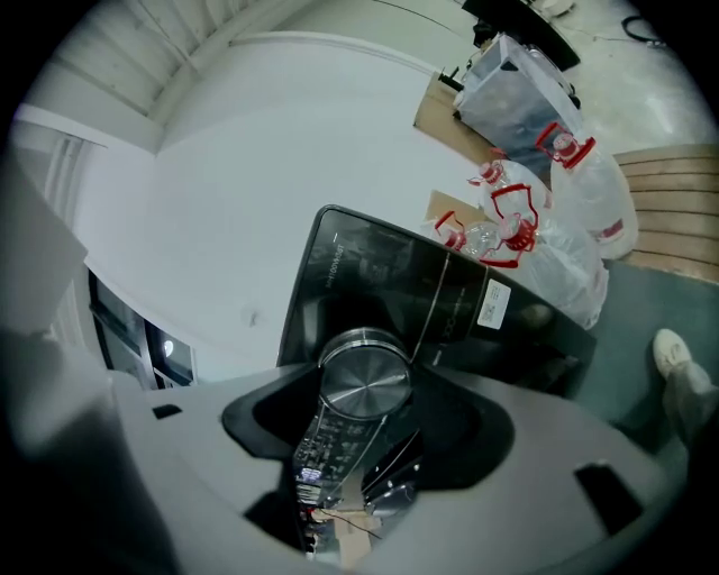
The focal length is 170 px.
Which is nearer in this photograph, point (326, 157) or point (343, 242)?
point (343, 242)

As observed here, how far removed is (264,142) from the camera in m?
0.656

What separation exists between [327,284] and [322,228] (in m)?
0.036

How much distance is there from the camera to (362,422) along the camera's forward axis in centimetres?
11.9

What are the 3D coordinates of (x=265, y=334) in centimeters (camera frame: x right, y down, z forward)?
(-56.4, 28.6, 87.2)

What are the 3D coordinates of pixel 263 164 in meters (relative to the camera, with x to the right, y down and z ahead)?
(-0.515, -0.617, 0.684)

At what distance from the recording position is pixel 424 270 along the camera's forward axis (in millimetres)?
111

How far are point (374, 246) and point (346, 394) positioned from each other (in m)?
0.097

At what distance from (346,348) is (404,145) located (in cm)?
107.0

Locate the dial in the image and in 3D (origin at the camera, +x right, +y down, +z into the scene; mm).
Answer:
(363, 380), at (0, 58, 95)

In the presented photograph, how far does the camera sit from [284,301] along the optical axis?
0.851 metres

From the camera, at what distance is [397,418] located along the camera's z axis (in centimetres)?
12.3

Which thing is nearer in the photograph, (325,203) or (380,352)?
(380,352)

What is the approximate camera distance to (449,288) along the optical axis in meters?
0.114

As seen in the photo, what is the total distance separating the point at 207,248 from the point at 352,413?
109.8 cm

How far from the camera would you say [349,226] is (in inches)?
4.13

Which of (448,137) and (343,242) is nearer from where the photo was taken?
(343,242)

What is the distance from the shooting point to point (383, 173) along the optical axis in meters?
0.781
